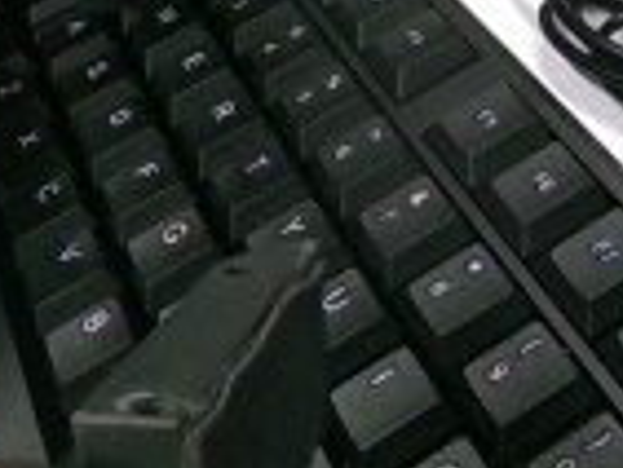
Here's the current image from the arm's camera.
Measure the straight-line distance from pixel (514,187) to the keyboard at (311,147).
Looks like 4.5 centimetres.
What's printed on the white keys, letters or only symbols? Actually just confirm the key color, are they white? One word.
Black
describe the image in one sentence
A close-up, tilted view of a black keyboard with light lettering, with a dark gripper finger reaching over the keys and part of a black cable on a white surface at the top right.
